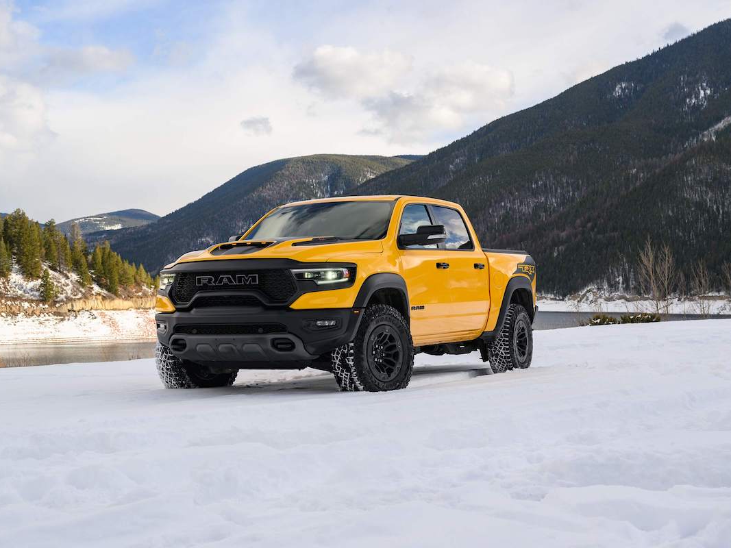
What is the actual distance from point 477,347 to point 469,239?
1.30 metres

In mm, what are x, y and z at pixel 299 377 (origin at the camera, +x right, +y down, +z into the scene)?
(-805, 1258, 9338)

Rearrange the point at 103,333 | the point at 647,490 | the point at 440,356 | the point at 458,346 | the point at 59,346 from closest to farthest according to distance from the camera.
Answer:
1. the point at 647,490
2. the point at 458,346
3. the point at 440,356
4. the point at 59,346
5. the point at 103,333

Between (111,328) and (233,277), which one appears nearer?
(233,277)

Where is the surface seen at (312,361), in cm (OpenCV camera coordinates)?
(-46, 77, 677)

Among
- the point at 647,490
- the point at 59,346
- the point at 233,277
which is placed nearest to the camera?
the point at 647,490

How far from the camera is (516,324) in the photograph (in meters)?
9.46

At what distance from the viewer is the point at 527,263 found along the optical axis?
991 cm

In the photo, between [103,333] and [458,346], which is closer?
[458,346]

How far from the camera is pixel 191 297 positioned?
22.6 feet

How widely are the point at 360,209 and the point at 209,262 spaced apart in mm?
1838

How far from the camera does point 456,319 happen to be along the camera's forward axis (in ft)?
27.0

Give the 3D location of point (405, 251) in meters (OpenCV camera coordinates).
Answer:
(0.38, -0.22, 7.46)

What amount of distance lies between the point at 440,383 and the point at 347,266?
1898 mm

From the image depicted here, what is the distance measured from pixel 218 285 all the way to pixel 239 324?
0.41 metres

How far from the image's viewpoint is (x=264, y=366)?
6.78 meters

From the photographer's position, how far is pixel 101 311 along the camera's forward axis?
2452 inches

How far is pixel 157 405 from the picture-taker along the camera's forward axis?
243 inches

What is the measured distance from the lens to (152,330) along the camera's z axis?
61.3 metres

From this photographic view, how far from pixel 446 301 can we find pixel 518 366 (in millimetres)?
1963

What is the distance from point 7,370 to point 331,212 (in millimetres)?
5573

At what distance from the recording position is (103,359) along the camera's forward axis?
2541 cm

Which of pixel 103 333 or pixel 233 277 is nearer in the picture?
pixel 233 277
